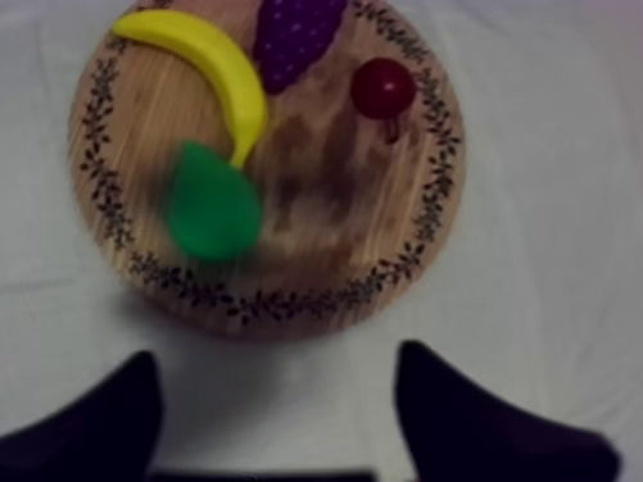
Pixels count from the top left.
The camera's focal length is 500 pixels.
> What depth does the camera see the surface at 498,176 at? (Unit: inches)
15.7 in
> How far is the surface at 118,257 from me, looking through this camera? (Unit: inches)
12.6 in
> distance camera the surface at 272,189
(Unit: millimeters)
357 mm
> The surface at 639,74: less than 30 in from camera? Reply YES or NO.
YES
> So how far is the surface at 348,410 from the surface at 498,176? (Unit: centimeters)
22.6 cm
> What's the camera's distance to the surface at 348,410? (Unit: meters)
0.359 m
